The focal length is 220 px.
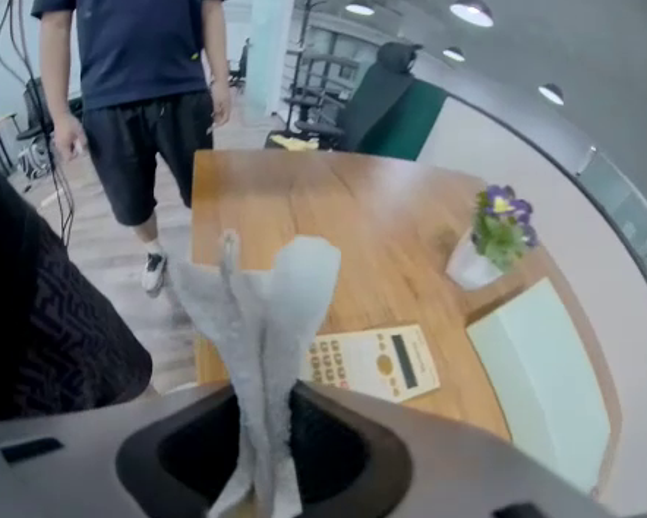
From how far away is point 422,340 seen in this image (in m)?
0.23

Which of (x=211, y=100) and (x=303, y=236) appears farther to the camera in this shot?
(x=211, y=100)

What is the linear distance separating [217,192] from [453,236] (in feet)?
1.45

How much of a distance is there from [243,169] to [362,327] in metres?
0.33

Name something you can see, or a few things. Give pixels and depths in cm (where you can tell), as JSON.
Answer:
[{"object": "calculator", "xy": [376, 362], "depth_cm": 20.3}, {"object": "cloth", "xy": [267, 312]}]

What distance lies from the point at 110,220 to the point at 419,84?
6.336ft

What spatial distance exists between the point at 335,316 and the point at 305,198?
0.682ft

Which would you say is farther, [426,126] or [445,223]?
[426,126]

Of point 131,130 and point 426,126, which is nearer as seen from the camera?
point 131,130

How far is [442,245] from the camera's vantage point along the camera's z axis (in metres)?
0.40

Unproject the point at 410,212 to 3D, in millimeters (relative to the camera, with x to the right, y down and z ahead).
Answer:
(171, -89, 430)

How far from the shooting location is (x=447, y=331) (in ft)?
0.90

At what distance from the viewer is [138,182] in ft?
1.84

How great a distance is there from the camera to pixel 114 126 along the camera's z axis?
15.66 inches

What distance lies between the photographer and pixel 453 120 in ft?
3.04

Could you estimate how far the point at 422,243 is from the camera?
1.237ft

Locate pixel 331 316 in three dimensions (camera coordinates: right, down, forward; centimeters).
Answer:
(1.0, 6.3, 23.9)

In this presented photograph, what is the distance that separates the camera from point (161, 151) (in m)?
0.55
